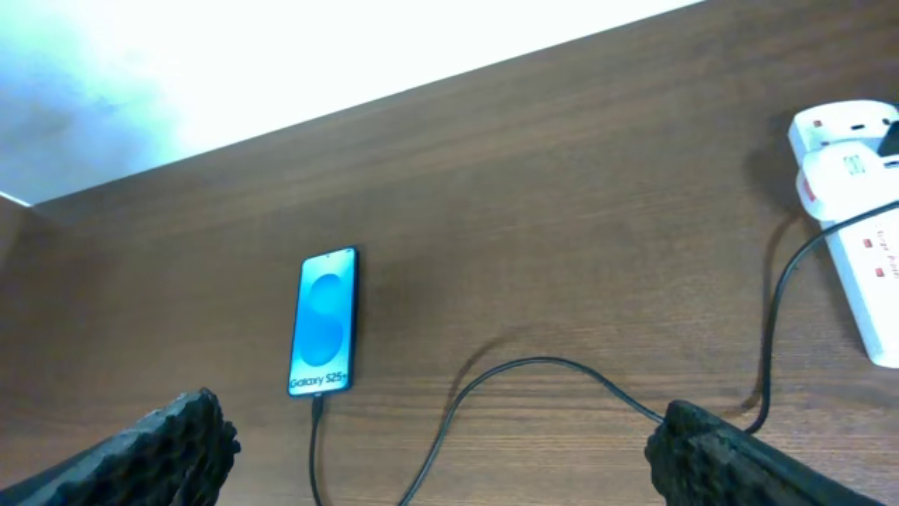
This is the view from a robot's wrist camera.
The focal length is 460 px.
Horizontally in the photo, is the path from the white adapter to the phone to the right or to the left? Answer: Left.
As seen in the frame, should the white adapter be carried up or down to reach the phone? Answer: Down.
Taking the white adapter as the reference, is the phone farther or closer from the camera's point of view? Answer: Farther.
